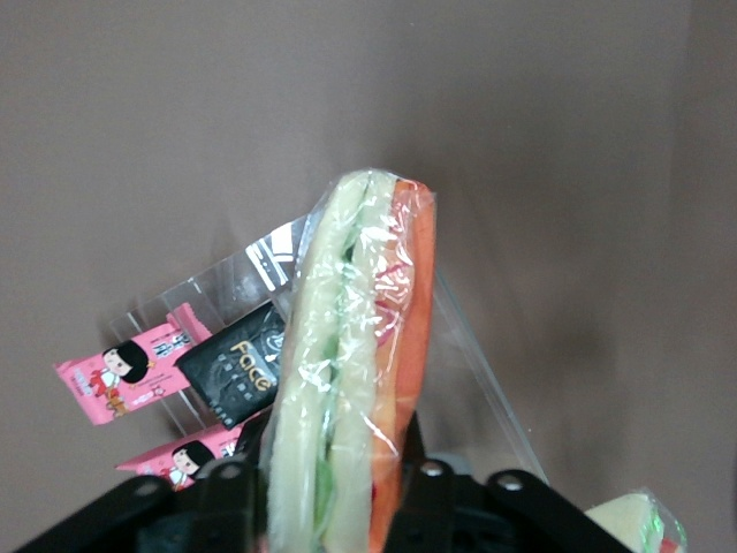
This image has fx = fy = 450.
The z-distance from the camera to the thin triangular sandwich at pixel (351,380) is 0.13 metres.
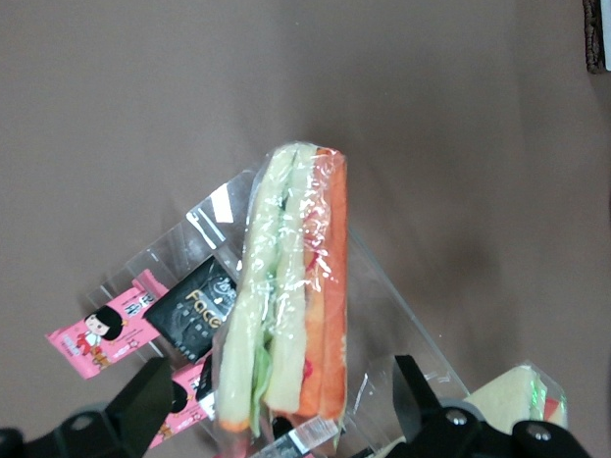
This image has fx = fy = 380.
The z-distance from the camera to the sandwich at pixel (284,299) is 0.16 metres.
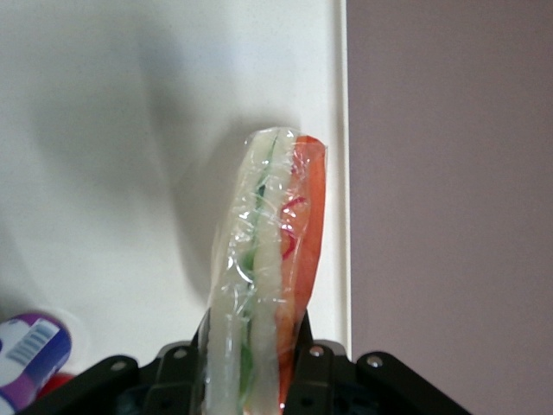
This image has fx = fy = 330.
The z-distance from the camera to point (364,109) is 0.23 metres.
